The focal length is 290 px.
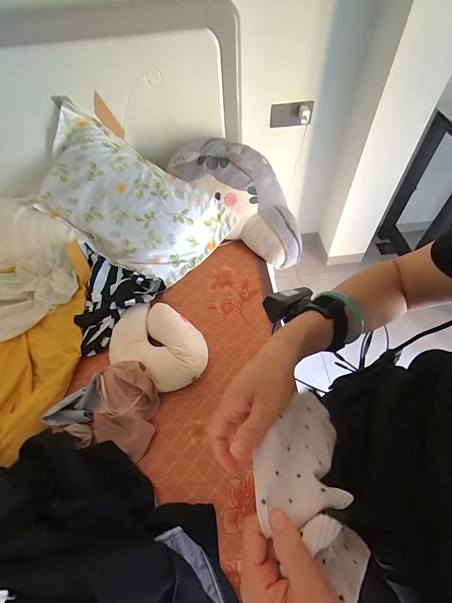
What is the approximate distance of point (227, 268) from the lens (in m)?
1.08

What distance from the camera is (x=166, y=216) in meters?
1.03

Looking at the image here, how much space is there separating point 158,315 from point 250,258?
420mm

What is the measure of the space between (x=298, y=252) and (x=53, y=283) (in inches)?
35.52

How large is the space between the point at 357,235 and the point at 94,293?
4.719 feet

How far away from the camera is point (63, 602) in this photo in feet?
1.58

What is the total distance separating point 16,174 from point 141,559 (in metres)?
1.40

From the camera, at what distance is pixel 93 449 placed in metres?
0.71

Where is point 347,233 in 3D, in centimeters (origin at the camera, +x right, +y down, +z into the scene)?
(68.9, -38.4, 164.0)

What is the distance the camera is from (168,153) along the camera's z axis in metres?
1.26

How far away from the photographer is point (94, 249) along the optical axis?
113.7cm

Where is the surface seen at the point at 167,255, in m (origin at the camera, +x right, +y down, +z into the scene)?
(-0.220, -0.173, 1.080)

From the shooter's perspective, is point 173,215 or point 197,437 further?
point 173,215

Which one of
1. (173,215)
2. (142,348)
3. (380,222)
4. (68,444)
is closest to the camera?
(68,444)

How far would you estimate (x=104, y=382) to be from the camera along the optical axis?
0.78 metres

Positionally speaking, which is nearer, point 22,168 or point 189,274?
point 189,274

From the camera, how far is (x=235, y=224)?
1.09 m

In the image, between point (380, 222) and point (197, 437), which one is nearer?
point (197, 437)

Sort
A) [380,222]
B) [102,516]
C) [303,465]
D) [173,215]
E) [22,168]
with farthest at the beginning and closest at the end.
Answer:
1. [380,222]
2. [22,168]
3. [173,215]
4. [102,516]
5. [303,465]

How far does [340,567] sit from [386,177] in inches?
60.30

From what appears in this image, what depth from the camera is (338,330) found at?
337 millimetres

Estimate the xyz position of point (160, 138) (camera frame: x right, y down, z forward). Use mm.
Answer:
(-272, -677, 1203)

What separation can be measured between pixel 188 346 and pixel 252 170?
669 mm
